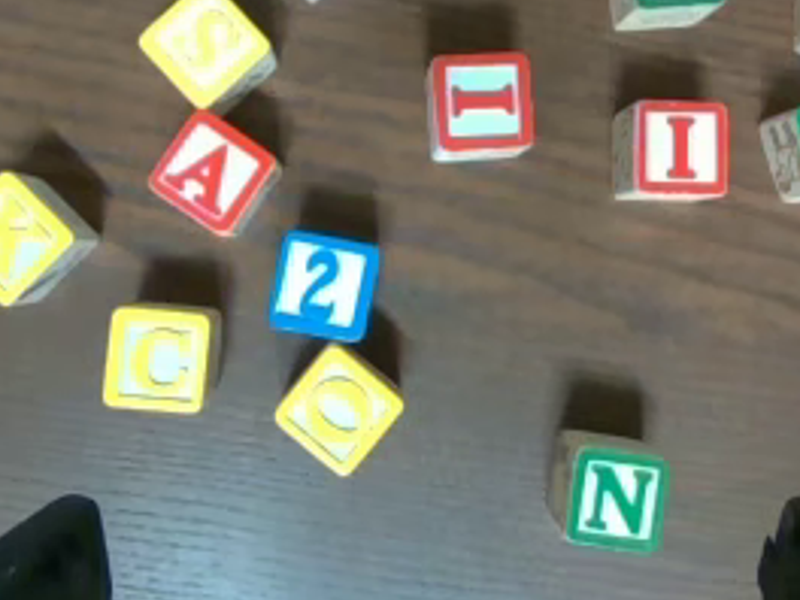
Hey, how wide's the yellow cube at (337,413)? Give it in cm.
It measures about 3.0 cm.
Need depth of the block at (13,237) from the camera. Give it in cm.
29.6 cm or so.
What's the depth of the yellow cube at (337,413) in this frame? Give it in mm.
Looks like 302 mm.
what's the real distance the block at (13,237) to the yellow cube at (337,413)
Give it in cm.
My estimate is 11.1 cm.
